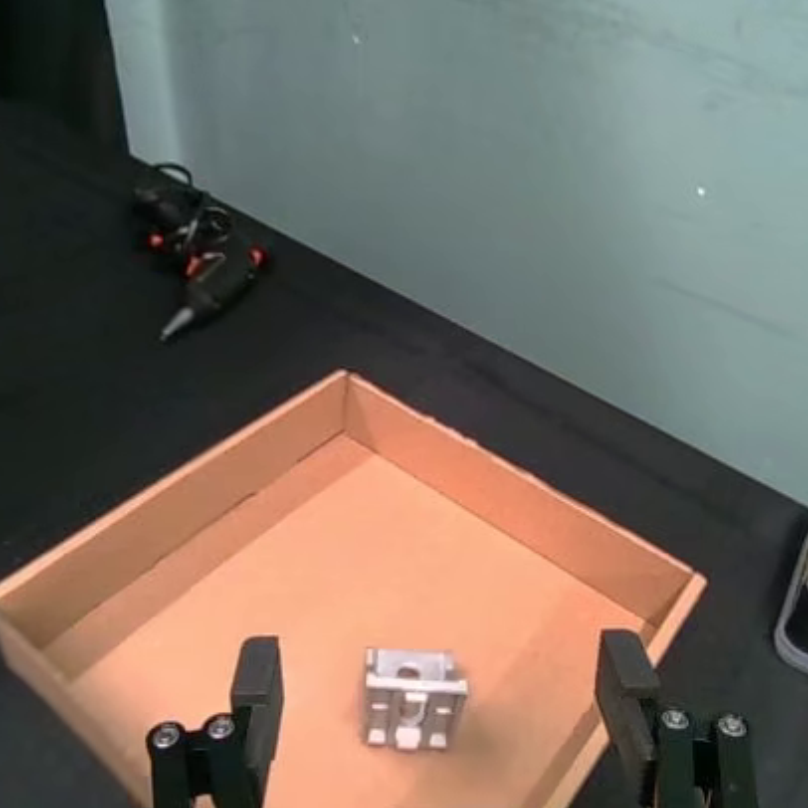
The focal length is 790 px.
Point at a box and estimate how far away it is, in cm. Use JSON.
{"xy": [345, 524], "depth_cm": 37.8}
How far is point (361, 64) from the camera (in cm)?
83.6
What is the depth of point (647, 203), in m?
0.686
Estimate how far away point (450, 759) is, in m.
0.292
